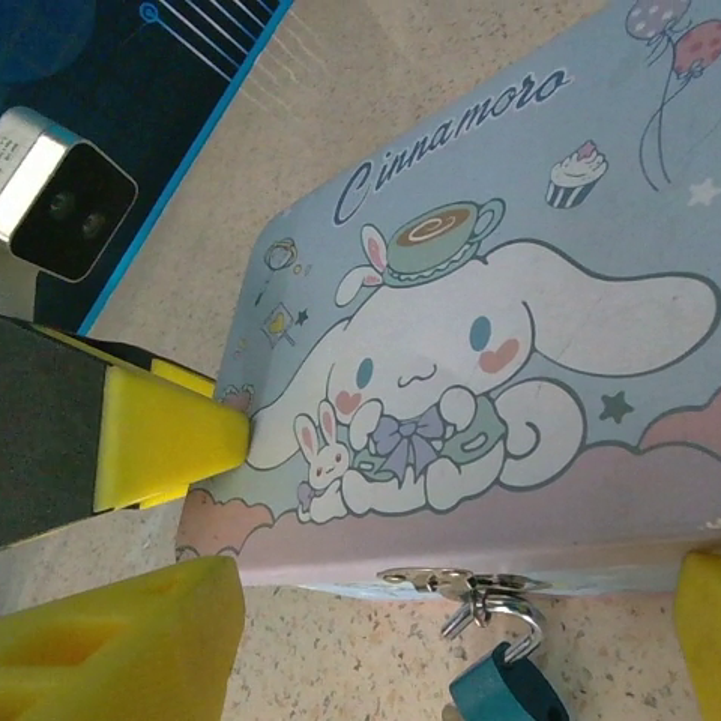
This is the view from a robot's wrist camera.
Question: For alignment with the padlock at (500, 693), how should the TCP move across and up or down in its own frame? (Unit: centimeters)
Answer: 1.1 centimetres right, 6.1 centimetres down

Question: Would the hand remain short of the padlock at (500, 693) following a 4 centimetres forward move along its axis?
Answer: no

Question: Measure the gap from the fingertips to the small metal hasp at (448, 580). (Unit: centimeters)
Answer: 3.0 centimetres

